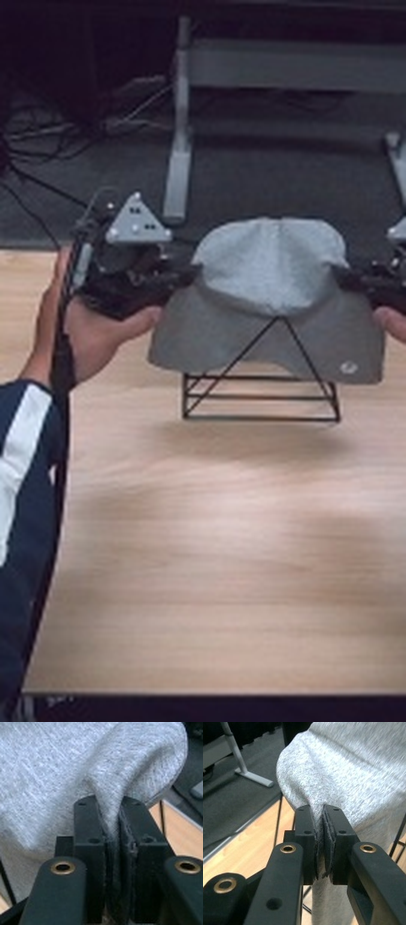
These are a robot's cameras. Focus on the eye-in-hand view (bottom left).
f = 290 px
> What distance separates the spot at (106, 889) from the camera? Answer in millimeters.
around 94 mm
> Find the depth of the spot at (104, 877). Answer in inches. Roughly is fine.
around 3 in
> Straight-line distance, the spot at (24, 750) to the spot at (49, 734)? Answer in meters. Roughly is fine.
around 0.02 m
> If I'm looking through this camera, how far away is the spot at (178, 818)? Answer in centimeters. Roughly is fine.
around 42 cm
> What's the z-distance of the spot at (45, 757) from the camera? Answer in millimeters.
around 164 mm
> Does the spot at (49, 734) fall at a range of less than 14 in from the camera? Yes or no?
yes
